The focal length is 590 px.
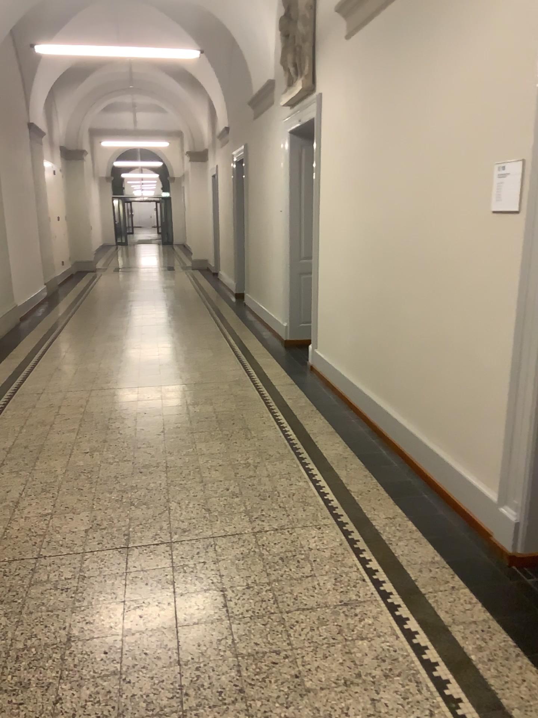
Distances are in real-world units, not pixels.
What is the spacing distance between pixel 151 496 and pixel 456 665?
1.79 meters

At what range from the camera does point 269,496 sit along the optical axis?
3.28 meters

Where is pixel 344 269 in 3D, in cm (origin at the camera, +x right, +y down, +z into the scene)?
(62, -66, 478)

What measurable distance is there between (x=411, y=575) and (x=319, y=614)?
1.59 feet

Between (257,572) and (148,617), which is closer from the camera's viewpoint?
(148,617)

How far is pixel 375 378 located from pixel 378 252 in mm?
921

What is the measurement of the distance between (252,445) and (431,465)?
1.18 m

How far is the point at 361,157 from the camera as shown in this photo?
14.1 ft

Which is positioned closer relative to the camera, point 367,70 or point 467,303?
point 467,303

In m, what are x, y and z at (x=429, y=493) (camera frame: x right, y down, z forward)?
(0.89, 0.79, 3.28)

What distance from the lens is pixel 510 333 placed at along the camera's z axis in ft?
8.42

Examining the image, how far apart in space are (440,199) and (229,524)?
6.68 feet

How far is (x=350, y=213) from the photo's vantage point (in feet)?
15.0

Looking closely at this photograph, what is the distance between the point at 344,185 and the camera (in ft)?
15.3

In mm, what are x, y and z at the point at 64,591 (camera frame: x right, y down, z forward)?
(-840, 993, 2451)

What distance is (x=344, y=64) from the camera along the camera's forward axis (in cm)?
452

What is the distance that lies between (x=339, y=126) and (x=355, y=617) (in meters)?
3.70

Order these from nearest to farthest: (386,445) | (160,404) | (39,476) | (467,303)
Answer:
(467,303) → (39,476) → (386,445) → (160,404)

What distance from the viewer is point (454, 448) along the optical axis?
3227 millimetres

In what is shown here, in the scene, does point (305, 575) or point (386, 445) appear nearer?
point (305, 575)

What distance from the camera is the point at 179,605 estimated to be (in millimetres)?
2361

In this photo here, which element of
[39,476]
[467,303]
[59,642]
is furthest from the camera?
[39,476]

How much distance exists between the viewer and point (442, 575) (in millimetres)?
2539
